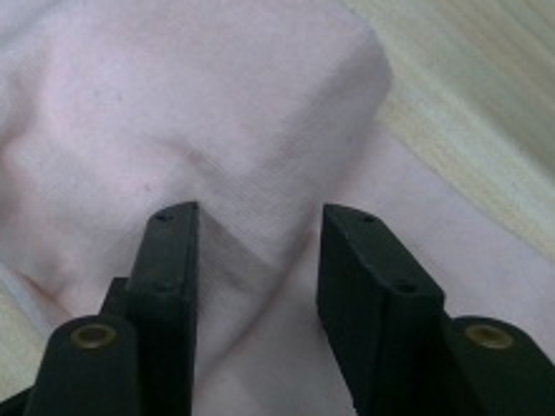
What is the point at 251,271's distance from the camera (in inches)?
3.78

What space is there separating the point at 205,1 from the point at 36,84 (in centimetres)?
3.2

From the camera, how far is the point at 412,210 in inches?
4.79

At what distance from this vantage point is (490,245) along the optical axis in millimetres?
123

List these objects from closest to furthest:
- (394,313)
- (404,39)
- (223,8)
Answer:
1. (394,313)
2. (223,8)
3. (404,39)

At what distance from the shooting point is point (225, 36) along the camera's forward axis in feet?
0.30

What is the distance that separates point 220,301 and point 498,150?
0.232ft

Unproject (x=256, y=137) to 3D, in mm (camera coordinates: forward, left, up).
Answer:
(92, 4, 12)

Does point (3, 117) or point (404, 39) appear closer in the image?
point (3, 117)

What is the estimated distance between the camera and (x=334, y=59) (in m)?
0.09

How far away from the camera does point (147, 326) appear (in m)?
0.07

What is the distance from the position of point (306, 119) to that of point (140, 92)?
28mm

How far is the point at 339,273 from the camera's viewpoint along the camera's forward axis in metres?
0.09

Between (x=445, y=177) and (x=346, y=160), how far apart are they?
3.2 cm

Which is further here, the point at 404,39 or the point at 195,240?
the point at 404,39

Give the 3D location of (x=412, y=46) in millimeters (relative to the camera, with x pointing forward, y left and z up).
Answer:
(126, -29, 36)

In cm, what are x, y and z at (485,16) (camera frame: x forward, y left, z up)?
(12.8, -4.6, 4.3)

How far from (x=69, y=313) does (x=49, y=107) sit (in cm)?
3.7

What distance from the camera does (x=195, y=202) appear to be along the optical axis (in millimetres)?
92

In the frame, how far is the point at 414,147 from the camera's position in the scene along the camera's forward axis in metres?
0.12

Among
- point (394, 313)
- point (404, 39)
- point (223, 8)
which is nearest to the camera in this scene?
point (394, 313)

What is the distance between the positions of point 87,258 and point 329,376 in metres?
0.05
